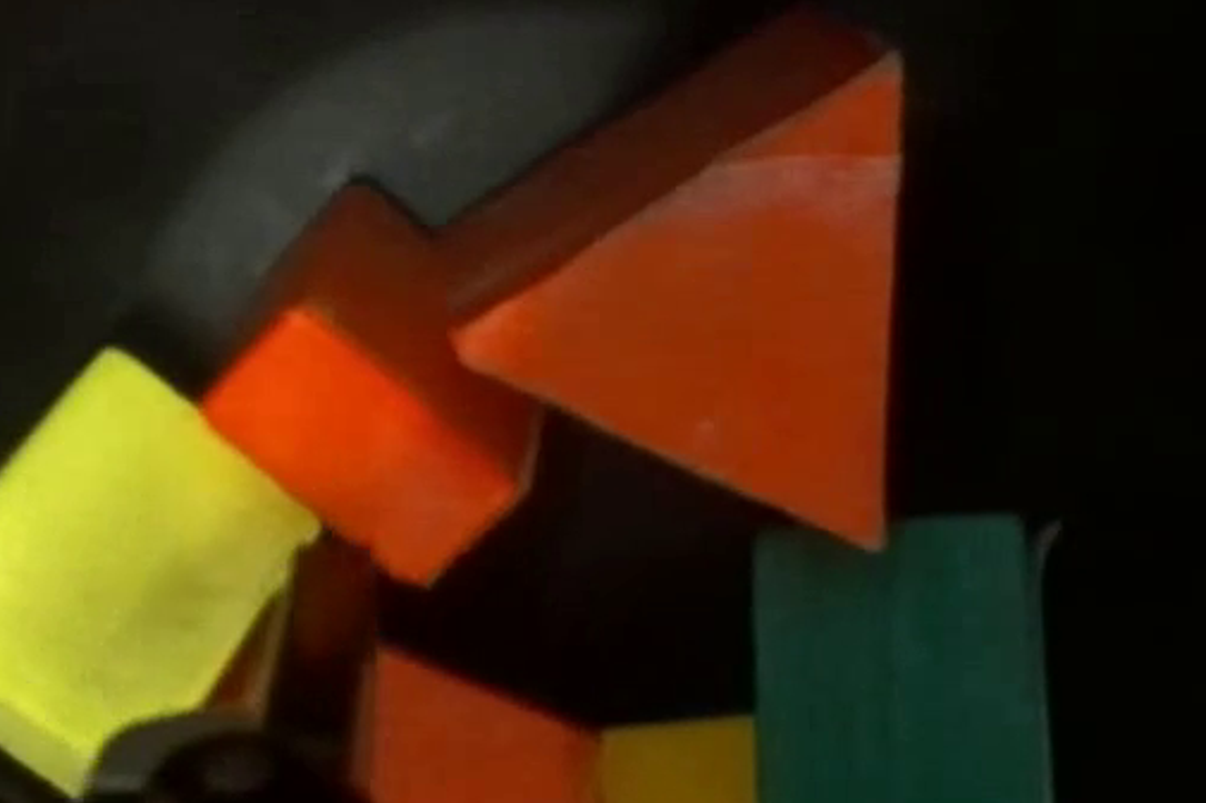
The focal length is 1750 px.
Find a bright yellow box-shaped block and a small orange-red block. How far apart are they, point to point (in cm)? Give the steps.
Bright yellow box-shaped block: at (106, 567), depth ≈ 16.6 cm
Small orange-red block: at (385, 428), depth ≈ 16.3 cm
Gap across the image ≈ 3.0 cm
Depth gap = 16.6 − 16.3 = 0.3 cm
Total distance = √(gap across the image² + depth gap²) = √(3.0² + 0.3²) = 3.0 cm
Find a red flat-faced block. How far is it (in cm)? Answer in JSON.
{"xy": [474, 768], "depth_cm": 17.8}
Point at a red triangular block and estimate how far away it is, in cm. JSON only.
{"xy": [758, 309], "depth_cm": 15.6}
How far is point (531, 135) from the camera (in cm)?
18.9
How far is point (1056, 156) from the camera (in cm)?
18.3
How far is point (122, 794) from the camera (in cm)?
11.7
